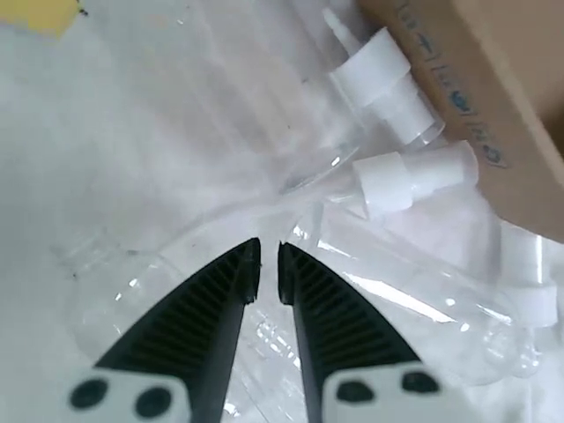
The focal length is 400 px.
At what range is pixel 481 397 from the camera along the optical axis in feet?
0.606

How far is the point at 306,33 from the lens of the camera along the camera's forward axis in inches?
6.02

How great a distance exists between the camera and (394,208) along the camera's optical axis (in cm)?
15.1

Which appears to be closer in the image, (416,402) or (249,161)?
(416,402)

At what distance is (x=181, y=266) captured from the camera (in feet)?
0.531

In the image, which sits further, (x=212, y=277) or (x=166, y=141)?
(x=166, y=141)

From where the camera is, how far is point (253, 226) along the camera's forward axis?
162 millimetres

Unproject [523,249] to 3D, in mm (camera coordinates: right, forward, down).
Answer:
(100, 172, 16)

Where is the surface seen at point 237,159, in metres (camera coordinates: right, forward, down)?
(-0.021, 0.158, -0.021)

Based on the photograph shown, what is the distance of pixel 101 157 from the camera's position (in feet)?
0.500

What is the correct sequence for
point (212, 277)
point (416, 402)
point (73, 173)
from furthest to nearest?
point (73, 173) → point (212, 277) → point (416, 402)

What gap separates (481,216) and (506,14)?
0.082 metres

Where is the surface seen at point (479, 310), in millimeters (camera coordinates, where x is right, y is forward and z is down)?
(84, 177, 44)

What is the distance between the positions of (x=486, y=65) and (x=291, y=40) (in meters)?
0.072

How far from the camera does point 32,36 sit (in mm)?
144

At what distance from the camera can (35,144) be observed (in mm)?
150

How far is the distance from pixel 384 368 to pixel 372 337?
0.011m

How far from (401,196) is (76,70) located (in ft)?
0.424

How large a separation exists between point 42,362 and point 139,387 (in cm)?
11.7

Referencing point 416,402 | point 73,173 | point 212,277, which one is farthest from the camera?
point 73,173

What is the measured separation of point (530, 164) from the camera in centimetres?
12.5

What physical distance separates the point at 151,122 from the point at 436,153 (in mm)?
111

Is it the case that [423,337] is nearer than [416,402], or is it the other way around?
[416,402]
